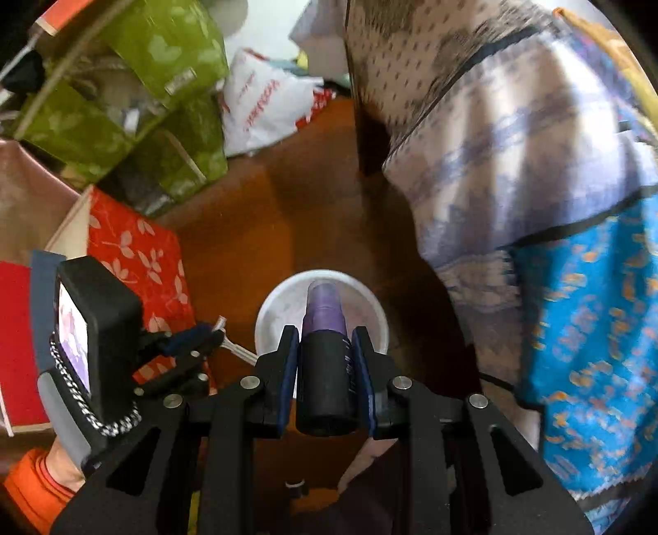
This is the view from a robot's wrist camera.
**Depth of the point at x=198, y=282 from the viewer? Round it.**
about 0.61 meters

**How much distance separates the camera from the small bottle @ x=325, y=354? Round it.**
about 0.10 meters

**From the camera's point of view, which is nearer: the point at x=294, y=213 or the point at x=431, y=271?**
the point at x=431, y=271

